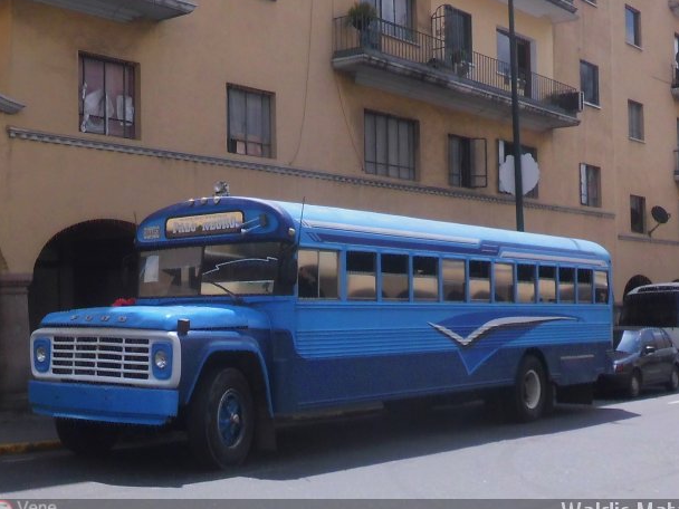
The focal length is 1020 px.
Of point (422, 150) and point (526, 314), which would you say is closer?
point (526, 314)

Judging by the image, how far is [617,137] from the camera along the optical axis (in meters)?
32.1

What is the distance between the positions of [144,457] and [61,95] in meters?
6.58

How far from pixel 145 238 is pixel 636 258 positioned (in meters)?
23.7

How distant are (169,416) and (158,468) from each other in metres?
1.32

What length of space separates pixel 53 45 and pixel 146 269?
5.39 metres

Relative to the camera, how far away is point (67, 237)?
60.1 ft

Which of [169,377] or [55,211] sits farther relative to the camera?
[55,211]

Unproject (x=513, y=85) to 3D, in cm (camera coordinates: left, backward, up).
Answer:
(-367, -2156, 358)

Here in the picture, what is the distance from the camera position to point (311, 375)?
1120 centimetres

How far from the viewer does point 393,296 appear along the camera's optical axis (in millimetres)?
12663

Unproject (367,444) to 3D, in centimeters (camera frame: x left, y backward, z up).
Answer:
(-36, -1290, -241)

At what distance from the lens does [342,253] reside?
1177 cm

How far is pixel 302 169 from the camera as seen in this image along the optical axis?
19756 millimetres

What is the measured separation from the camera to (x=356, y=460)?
1151 cm

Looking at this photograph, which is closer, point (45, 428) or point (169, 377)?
point (169, 377)

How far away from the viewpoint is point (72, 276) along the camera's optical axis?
18847 millimetres

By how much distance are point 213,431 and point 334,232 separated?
2809mm

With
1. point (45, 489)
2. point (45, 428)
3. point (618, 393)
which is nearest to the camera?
point (45, 489)

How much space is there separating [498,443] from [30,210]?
765cm

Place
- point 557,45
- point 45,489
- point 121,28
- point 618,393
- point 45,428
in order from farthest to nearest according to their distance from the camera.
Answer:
1. point 557,45
2. point 618,393
3. point 121,28
4. point 45,428
5. point 45,489

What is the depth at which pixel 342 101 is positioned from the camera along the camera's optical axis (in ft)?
68.5

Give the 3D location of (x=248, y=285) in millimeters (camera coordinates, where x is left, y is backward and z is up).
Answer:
(996, -11137, -336)
